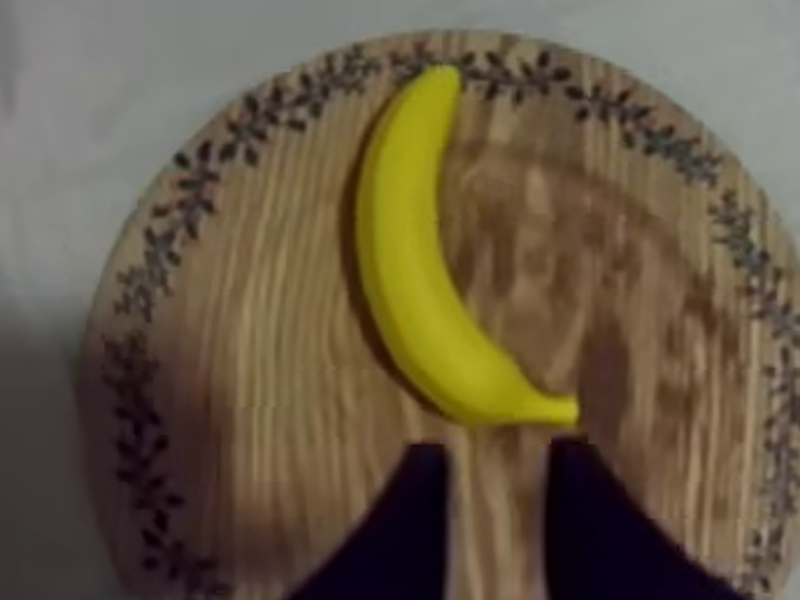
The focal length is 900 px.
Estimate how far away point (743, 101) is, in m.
0.435
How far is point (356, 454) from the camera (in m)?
0.362
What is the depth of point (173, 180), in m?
0.370
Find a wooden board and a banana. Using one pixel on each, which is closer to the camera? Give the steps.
Wooden board: pixel (619, 254), depth ≈ 39.7 cm
Banana: pixel (468, 377), depth ≈ 35.3 cm
Comparison: 35.3 < 39.7
Closer to the camera: banana
